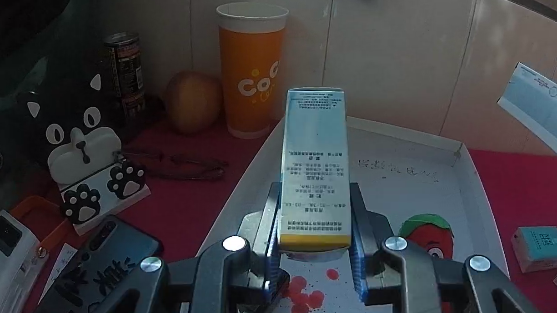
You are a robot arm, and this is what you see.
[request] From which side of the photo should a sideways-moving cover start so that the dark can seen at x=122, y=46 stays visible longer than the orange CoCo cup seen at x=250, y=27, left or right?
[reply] right
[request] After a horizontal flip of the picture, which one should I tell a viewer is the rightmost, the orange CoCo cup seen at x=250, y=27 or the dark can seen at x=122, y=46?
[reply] the dark can
